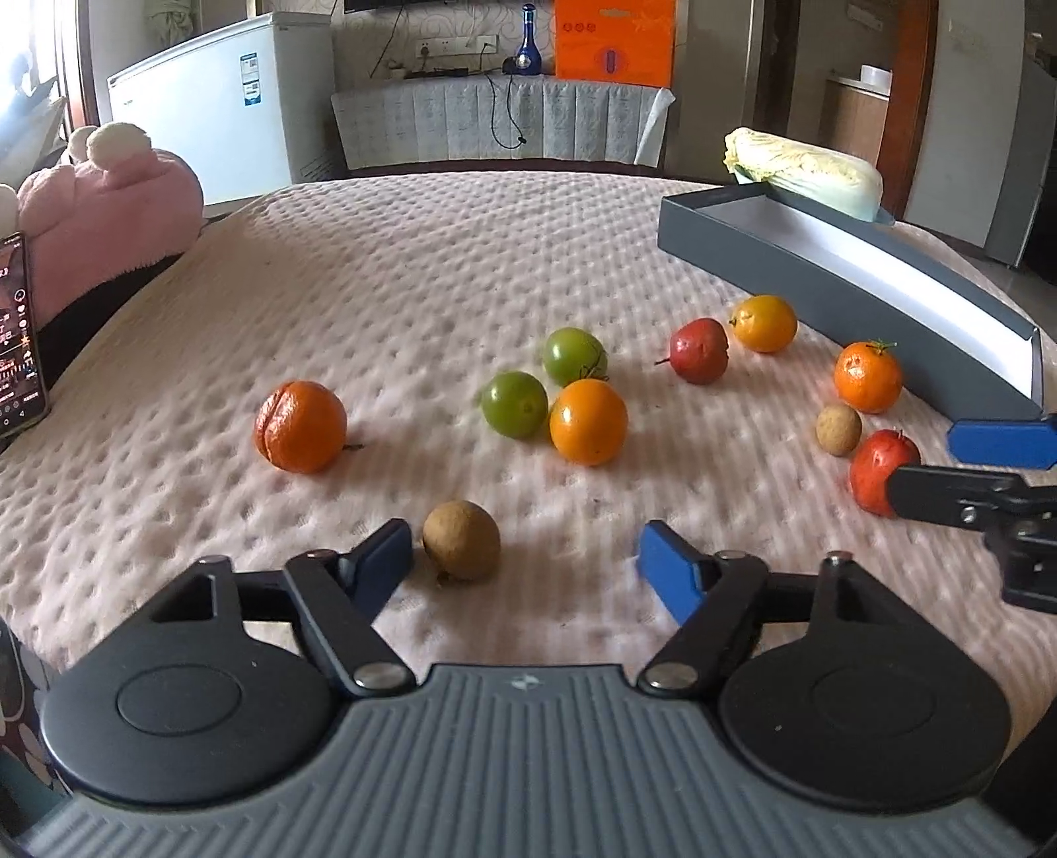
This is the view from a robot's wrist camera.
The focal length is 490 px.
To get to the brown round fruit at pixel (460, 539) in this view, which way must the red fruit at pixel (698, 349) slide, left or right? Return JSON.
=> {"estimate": "left"}
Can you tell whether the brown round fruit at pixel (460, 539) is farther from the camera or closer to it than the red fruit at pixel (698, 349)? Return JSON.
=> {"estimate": "closer"}
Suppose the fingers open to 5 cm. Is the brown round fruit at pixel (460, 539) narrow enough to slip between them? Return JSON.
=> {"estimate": true}
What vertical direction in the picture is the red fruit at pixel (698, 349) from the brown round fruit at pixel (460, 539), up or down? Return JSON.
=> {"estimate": "up"}
